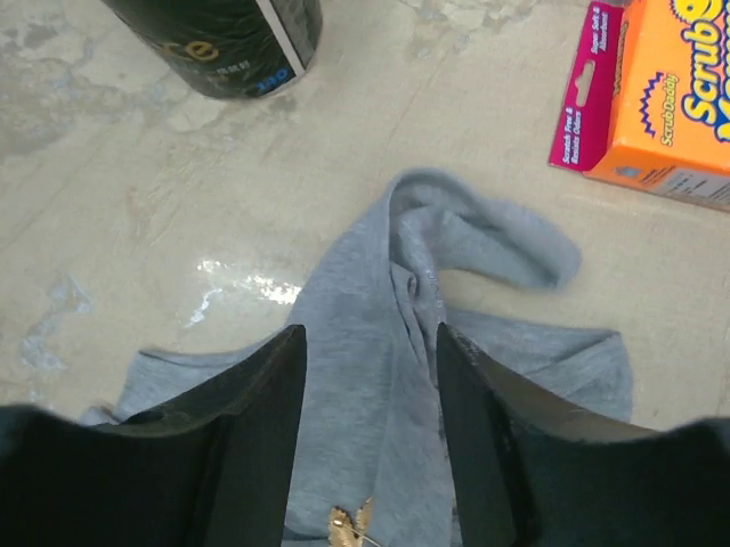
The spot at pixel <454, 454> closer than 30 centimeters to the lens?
Yes.

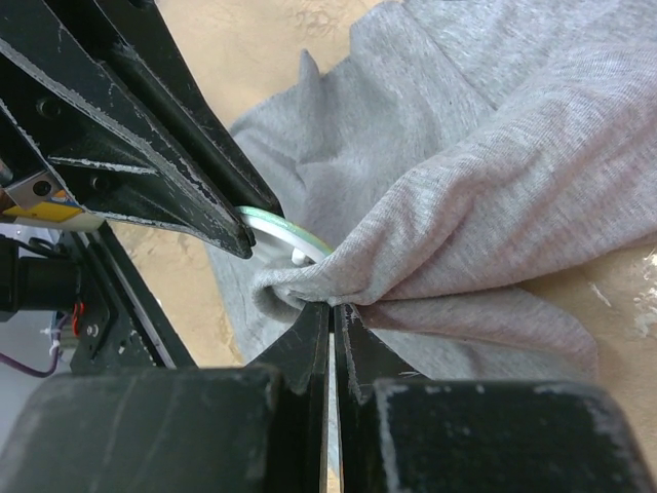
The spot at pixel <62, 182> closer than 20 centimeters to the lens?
Yes.

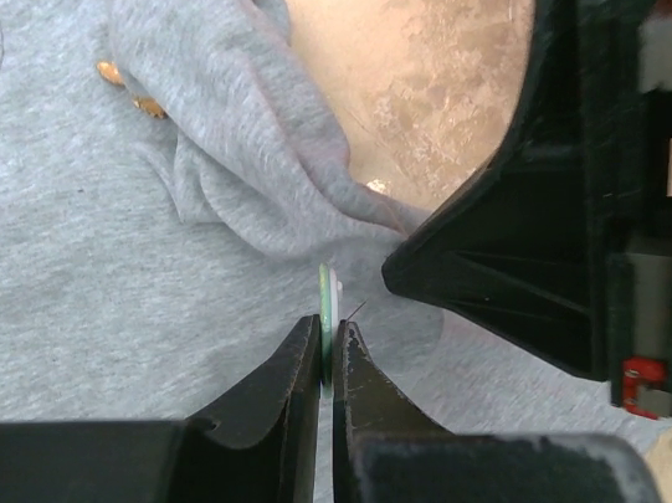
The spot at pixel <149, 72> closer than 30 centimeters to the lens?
Yes.

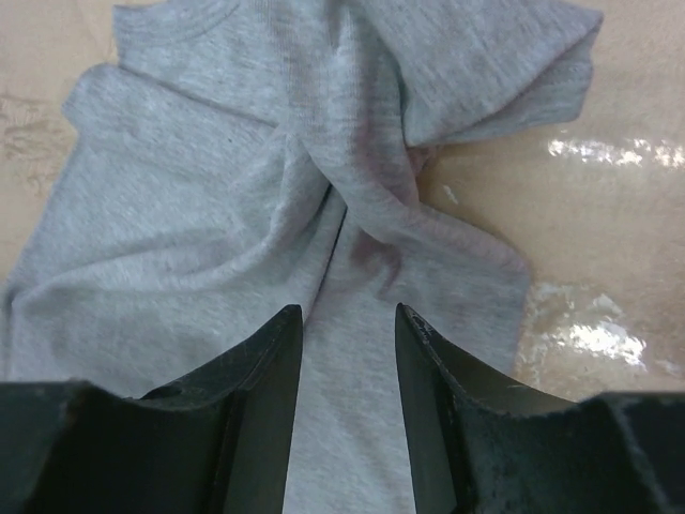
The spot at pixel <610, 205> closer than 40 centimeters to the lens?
Yes.

